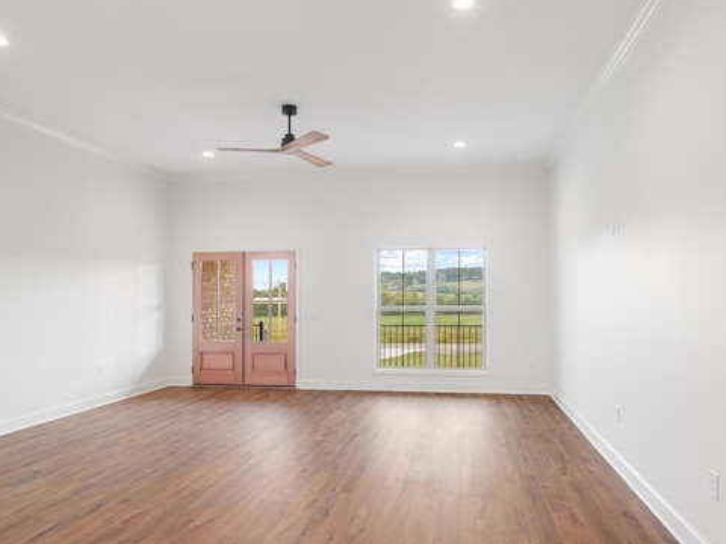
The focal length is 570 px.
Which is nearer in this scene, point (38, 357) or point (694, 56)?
point (694, 56)

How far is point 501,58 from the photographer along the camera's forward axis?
429cm

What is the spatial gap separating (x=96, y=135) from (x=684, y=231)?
224 inches

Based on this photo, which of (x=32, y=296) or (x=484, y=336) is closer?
(x=32, y=296)

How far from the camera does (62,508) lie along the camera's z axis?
3316mm

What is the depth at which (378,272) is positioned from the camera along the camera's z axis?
8.13 m

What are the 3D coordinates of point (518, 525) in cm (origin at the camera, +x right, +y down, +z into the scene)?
(86, 141, 315)

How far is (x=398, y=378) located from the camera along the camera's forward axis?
7937 mm

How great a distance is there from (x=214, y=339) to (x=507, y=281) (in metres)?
4.27

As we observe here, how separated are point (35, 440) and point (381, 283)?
15.6ft

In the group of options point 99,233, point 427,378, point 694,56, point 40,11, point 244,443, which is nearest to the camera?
point 694,56

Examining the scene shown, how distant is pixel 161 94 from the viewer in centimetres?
491

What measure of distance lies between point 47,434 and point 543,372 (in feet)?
19.4

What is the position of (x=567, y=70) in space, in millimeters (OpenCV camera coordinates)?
(1582, -1560, 4541)

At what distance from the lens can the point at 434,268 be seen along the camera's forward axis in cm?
803

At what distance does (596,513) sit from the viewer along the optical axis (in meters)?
3.36

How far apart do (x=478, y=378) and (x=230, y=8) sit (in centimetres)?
582

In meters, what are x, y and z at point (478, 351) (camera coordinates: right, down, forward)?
(1.59, 1.10, 7.91)

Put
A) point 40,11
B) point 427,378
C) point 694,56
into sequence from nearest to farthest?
point 694,56, point 40,11, point 427,378

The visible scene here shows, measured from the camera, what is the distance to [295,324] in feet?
26.6

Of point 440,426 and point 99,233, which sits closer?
point 440,426

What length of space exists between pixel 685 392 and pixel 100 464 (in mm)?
3971

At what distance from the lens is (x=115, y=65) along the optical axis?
4.29 meters
